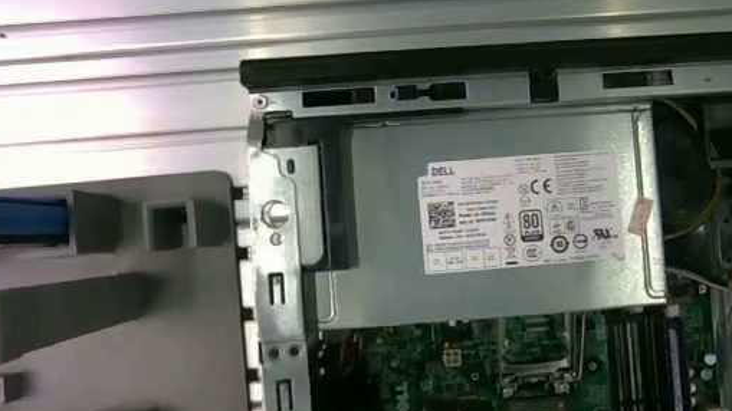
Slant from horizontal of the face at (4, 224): 89°
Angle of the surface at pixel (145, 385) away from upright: 89°
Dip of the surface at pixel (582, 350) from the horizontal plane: 3°
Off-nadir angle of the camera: 5°
